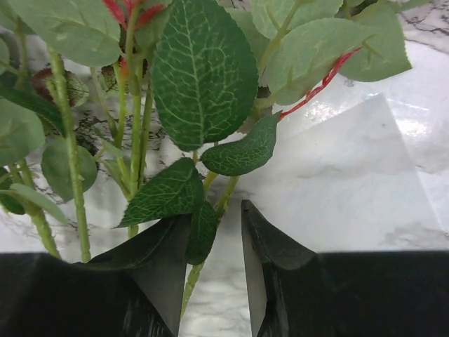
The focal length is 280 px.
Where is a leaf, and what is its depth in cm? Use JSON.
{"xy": [204, 235], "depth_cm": 12.5}
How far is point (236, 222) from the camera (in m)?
0.163
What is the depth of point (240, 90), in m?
0.092
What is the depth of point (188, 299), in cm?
17.1
